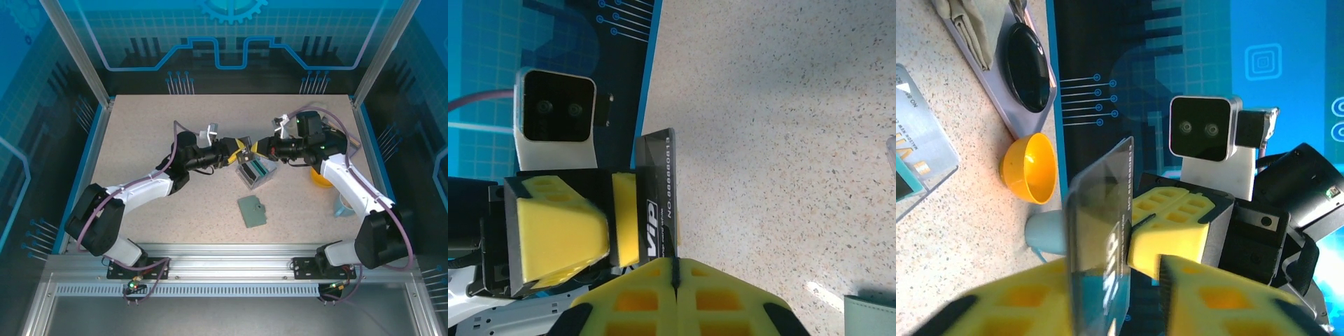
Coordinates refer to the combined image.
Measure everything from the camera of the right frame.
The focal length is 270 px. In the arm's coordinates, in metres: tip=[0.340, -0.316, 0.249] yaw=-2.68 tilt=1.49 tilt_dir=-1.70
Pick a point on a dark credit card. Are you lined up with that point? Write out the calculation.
Dark credit card: pixel (1099, 238)
Going straight down, the gripper lands at: (1110, 267)
Error right in the image ~ -0.021 m
Error up in the image ~ 0.005 m
Image right, in the arm's axes = (cos(yaw), sin(yaw)) = (cos(-2.68), sin(-2.68)) = (-0.895, -0.445)
Image up, in the arm's axes = (-sin(yaw), cos(yaw)) = (0.445, -0.895)
Move = error right * image right + error up * image up = -0.021 * (-0.895, -0.445) + 0.005 * (0.445, -0.895) = (0.021, 0.005) m
New position = tip + move = (0.340, -0.316) + (0.021, 0.005) = (0.361, -0.311) m
Distance to move = sqrt(0.021**2 + 0.005**2) = 0.022 m
Lined up (within 0.02 m)? 0.022 >= 0.02, so no
